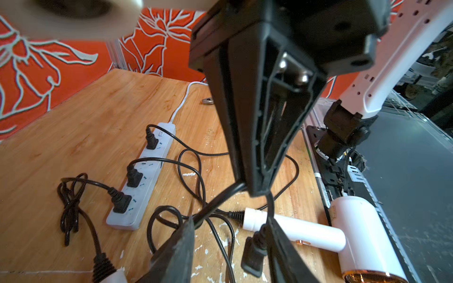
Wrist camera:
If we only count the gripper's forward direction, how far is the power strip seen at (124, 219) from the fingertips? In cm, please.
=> roughly 10.6 cm
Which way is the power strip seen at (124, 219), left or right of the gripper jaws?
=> left
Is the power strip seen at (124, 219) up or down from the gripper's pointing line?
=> down
